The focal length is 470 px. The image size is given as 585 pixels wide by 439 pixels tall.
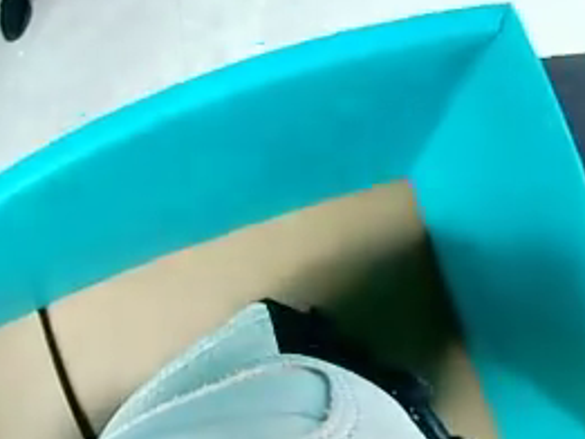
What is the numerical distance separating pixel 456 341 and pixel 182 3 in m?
1.19

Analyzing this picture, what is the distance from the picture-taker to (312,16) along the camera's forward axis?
3.609ft

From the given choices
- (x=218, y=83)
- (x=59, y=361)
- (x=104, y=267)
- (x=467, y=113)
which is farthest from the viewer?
(x=59, y=361)

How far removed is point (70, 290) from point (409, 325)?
6.81 inches

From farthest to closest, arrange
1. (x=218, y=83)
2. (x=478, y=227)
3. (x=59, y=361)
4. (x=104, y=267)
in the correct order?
(x=59, y=361) → (x=104, y=267) → (x=478, y=227) → (x=218, y=83)

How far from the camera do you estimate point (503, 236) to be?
135mm

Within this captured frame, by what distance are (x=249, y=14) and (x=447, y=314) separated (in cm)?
108.1

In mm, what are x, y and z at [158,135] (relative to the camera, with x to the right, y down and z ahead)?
(-31, -19, 102)

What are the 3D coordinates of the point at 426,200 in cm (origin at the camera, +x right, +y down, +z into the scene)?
(6.1, -0.9, 20.9)

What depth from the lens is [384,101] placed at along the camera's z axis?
0.405 feet

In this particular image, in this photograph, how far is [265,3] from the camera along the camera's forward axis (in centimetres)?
111.7

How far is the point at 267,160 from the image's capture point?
0.475 feet

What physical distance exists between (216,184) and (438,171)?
8.6cm

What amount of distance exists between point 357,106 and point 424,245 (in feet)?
0.38

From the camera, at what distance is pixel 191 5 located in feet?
3.73

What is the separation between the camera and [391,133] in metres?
0.15

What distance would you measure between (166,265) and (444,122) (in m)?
0.15

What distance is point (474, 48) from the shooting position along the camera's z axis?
0.10 m

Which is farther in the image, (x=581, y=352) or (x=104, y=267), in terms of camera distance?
(x=104, y=267)

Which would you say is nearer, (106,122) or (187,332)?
(106,122)

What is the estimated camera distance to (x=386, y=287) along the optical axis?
0.717 feet

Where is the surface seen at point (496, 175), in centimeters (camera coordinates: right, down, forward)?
(5.8, -1.3, 12.6)
